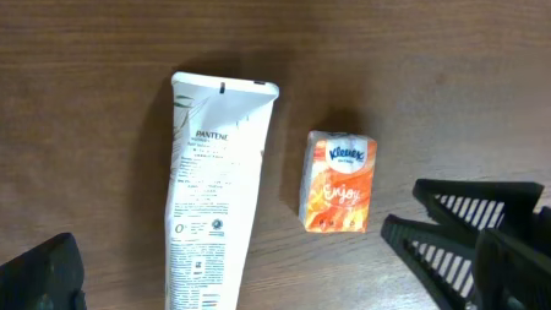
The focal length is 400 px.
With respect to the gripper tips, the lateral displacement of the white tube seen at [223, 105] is 0.037 meters to the left.
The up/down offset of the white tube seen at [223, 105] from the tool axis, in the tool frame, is 0.042 meters down.
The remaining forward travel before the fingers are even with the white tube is 0.172 meters.
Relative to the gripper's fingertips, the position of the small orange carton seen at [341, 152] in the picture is higher.
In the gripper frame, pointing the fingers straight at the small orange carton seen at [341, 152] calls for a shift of 0.046 meters to the right and 0.086 meters down.
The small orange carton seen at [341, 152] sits 0.209 meters from the gripper's fingertips.
